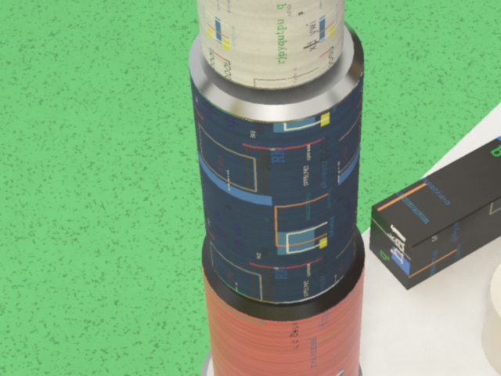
Q: Estimate how far from the lens the can at (280, 176) is. Round it. Write numbers in words.
A: forty-seven centimetres
Q: What depth would a depth sensor at the camera report for the surface at (347, 19)? Round it. Write numbers in words.
A: one hundred ninety-three centimetres
Q: Give me the range from the camera to the surface at (155, 317). Round it. Write numbers in words.
A: one hundred fifty-eight centimetres
